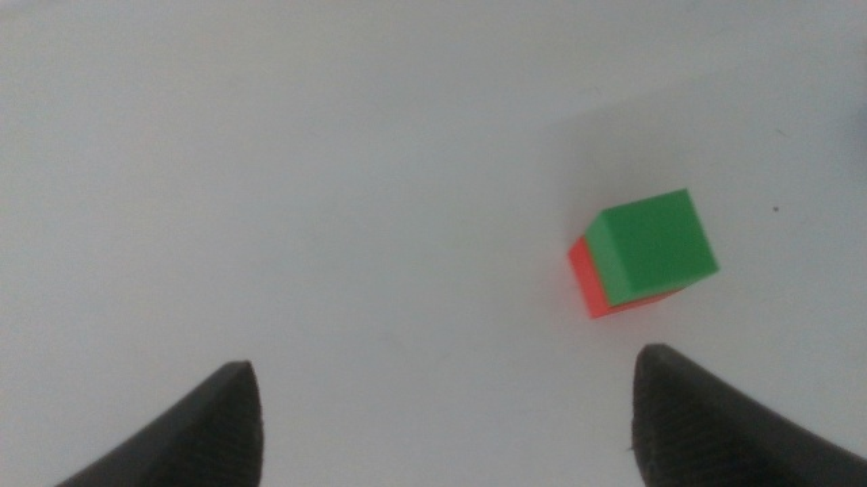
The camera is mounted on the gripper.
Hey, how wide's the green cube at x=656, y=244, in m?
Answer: 0.061 meters
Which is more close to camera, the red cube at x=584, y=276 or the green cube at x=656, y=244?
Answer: the green cube
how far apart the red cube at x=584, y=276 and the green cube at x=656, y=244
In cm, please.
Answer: 8.8 centimeters
